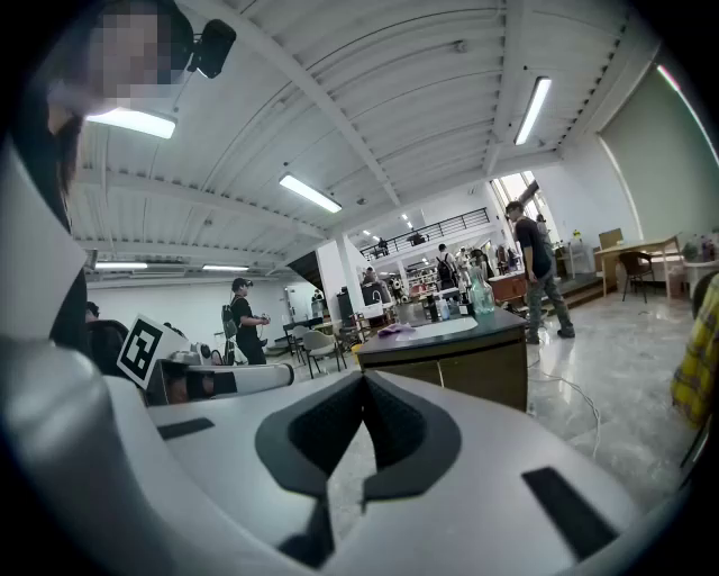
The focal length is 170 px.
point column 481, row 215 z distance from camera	478.1 centimetres
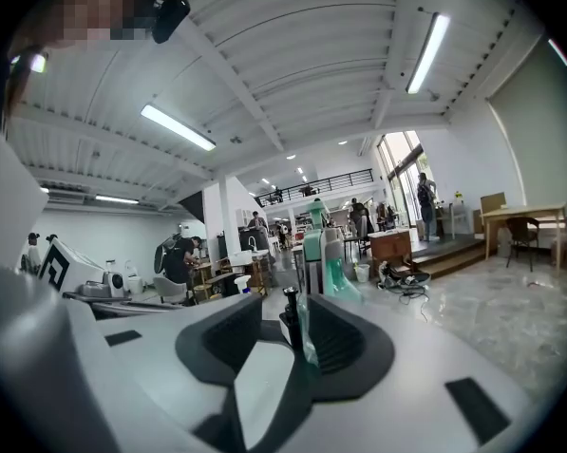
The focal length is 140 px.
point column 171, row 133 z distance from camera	167.2 centimetres
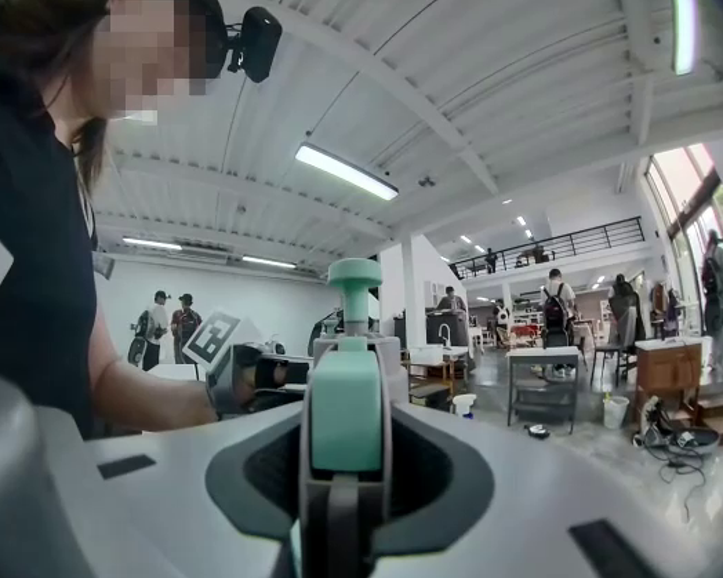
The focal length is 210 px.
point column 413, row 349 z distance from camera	231.7 centimetres
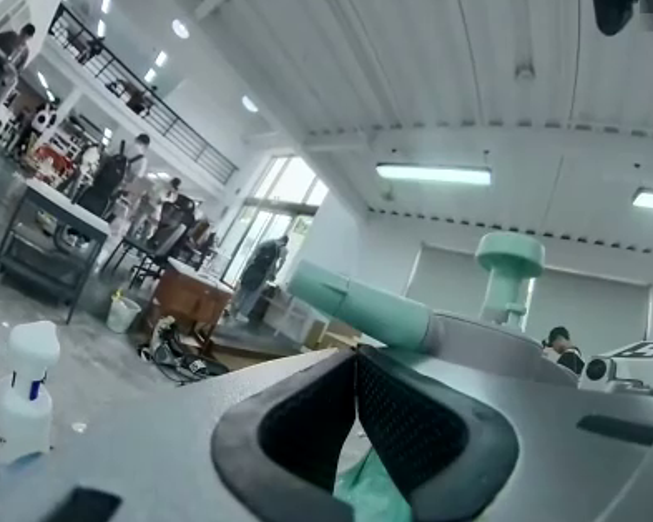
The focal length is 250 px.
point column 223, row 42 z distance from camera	178.7 centimetres
